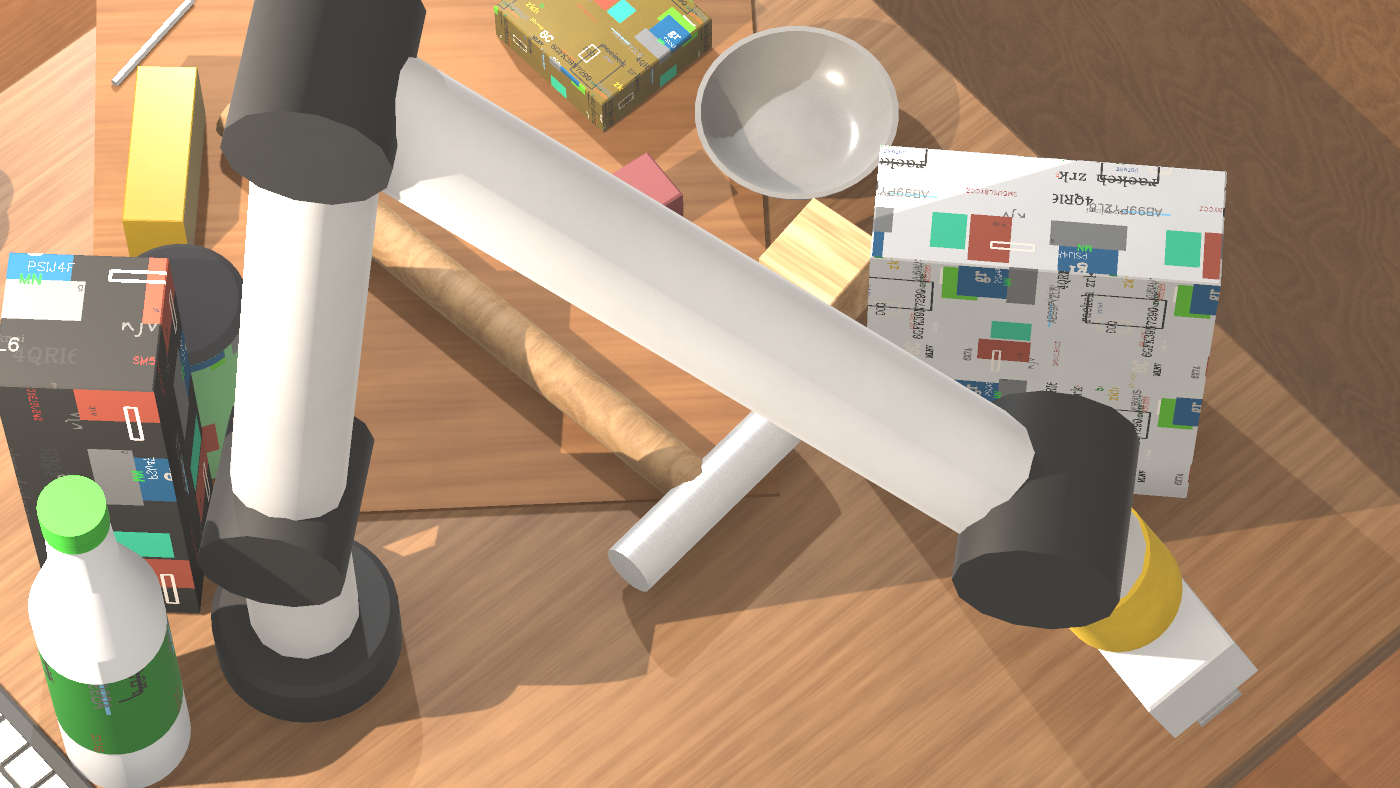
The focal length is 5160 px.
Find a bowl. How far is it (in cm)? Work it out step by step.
Location: (796, 112)
Opposite edges: (695, 113), (898, 113)
Size in pixels = 898 - 695 = 203 px
Actual size: about 10.1 cm
Distance from the camera = focal length * actual size / size in pixels = 5160 * 10.1 / 203 = 256.7 cm
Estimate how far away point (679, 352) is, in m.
2.031
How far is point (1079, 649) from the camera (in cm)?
244.9
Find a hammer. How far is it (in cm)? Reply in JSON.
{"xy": [591, 406], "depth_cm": 248.3}
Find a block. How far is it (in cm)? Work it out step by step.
Location: (164, 158)
Opposite edges: (128, 158), (200, 165)
Size in pixels = sqrt((200 - 128)^2 + (165 - 158)^2) = 72 px
Actual size: about 3.6 cm
Distance from the camera = focal length * actual size / size in pixels = 5160 * 3.6 / 72 = 258.0 cm
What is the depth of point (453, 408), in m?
2.511
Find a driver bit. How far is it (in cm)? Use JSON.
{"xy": [152, 42], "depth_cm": 260.9}
